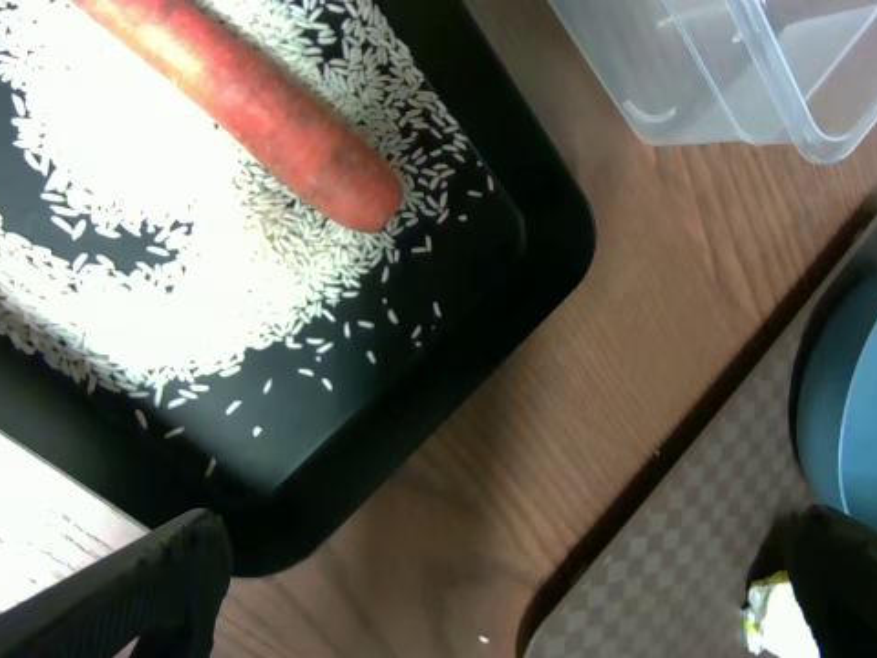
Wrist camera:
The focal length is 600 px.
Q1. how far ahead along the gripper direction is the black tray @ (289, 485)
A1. about 11.0 cm

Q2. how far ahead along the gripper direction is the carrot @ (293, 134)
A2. about 12.6 cm

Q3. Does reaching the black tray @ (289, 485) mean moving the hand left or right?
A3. left

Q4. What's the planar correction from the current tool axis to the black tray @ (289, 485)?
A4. 8.6 cm left and 8.4 cm down

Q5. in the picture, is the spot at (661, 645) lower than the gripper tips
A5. yes

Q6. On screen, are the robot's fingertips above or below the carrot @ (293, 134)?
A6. below

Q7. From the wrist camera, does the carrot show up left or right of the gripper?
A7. left

